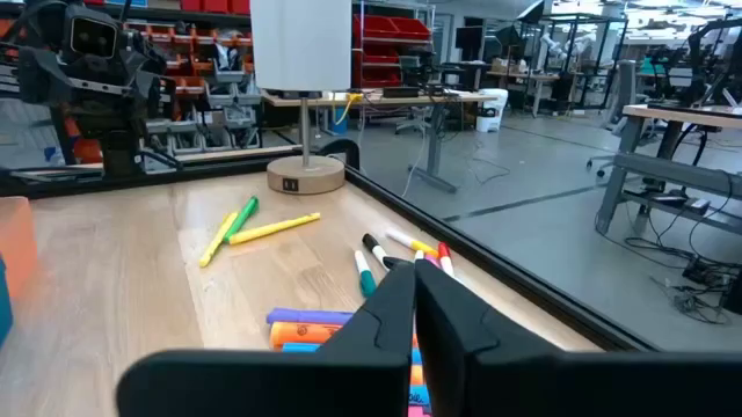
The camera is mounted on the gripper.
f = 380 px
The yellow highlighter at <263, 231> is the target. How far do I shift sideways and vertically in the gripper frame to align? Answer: 15.4 centimeters left, 14.1 centimeters down
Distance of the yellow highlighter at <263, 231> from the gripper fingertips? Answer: 40.6 centimeters
